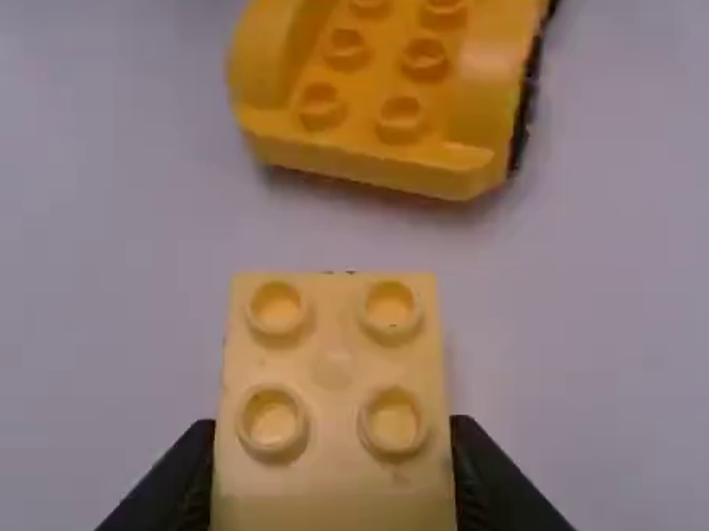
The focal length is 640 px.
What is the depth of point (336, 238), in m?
0.129
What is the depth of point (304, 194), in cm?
13.6
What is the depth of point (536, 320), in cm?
11.4
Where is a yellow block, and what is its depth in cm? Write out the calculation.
Pixel: (335, 480)
Opposite edges: (217, 437), (449, 437)
Size in pixels = 449 - 217 = 232 px
Physical size ≈ 3.1 cm
Distance from the camera = focal length × physical size / size in pixels = 640 × 3.1 / 232 = 8.6 cm
